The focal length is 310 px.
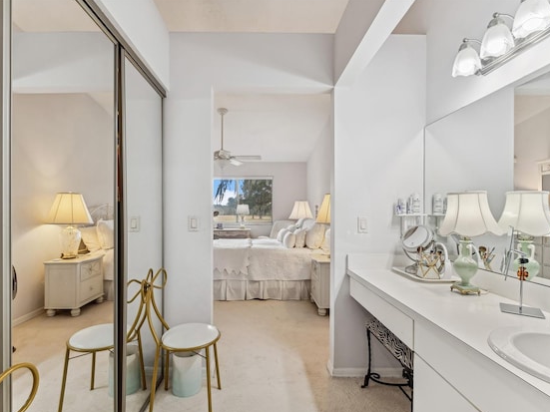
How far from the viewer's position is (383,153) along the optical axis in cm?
240

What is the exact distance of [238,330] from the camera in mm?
3153

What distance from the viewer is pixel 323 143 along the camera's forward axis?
218 inches

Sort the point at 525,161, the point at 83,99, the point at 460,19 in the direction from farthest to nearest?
1. the point at 460,19
2. the point at 525,161
3. the point at 83,99

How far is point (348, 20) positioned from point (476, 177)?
1.21m

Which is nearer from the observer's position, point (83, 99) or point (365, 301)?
point (83, 99)

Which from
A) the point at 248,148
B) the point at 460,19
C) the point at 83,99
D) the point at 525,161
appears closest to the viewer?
the point at 83,99

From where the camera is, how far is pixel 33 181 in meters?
0.94

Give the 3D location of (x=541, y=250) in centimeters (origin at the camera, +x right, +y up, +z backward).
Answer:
(118, -20, -147)

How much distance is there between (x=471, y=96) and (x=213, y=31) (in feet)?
6.23

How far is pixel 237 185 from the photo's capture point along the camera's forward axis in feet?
25.1

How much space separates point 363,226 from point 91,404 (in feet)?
6.33

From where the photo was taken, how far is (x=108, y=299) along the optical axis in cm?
144

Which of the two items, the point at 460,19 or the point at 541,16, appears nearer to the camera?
the point at 541,16

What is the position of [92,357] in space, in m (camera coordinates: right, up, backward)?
(-0.78, -0.65, -1.30)

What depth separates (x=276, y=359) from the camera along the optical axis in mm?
2578

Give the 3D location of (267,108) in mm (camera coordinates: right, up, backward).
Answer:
(-126, 1406, -4534)

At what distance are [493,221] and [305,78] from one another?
1.52 metres

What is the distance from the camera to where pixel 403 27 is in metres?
2.56

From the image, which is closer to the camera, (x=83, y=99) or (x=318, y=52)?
(x=83, y=99)

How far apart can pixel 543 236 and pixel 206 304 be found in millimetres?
1983

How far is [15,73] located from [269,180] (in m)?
6.79

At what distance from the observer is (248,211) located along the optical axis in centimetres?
754
